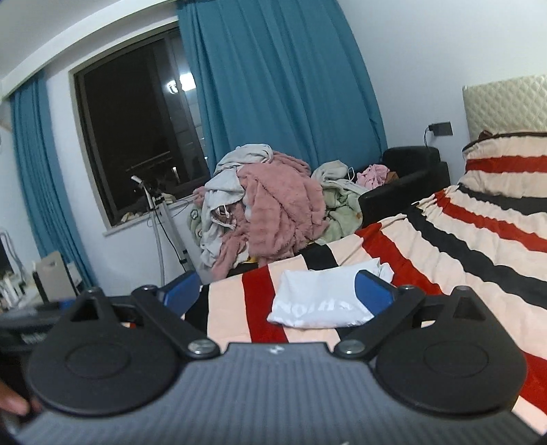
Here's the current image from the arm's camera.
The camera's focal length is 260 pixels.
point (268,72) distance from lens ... 64.2 in
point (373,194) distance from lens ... 49.9 in
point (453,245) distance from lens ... 23.9 in
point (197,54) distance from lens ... 59.2 in
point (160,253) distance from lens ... 60.4 in
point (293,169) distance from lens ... 57.2 in
